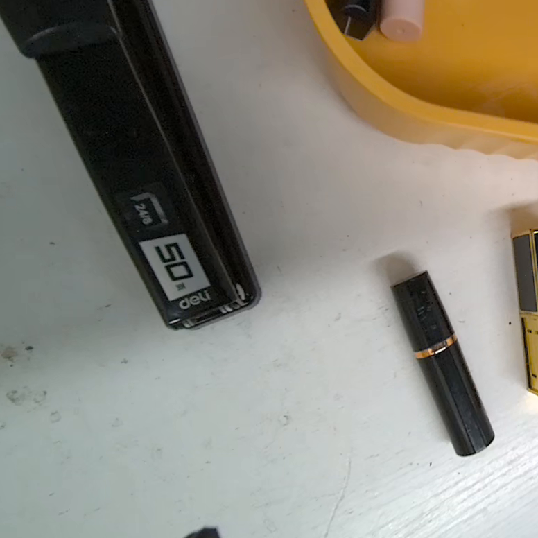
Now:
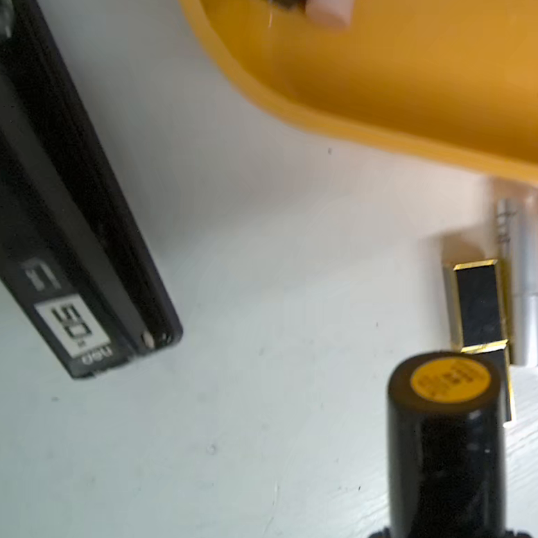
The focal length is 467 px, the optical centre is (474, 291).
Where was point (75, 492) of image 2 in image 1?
[138, 465]
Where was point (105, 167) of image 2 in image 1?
[194, 120]
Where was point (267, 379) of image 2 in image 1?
[343, 346]
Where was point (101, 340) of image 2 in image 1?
[201, 283]
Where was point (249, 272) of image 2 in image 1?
[329, 235]
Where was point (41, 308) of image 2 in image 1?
[145, 245]
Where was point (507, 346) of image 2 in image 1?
out of view
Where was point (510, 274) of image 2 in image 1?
out of view
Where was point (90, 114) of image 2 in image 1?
[179, 69]
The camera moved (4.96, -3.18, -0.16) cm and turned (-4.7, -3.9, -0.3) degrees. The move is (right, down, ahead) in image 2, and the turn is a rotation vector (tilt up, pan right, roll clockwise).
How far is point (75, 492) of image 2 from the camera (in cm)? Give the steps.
In image 1: (138, 465)
Lens distortion: small, but non-square pixels can throw off triangulation
Depth ≈ 19.6 cm
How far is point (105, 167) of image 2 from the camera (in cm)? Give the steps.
In image 1: (194, 120)
Lens distortion: small, but non-square pixels can throw off triangulation
Depth ≈ 18.5 cm
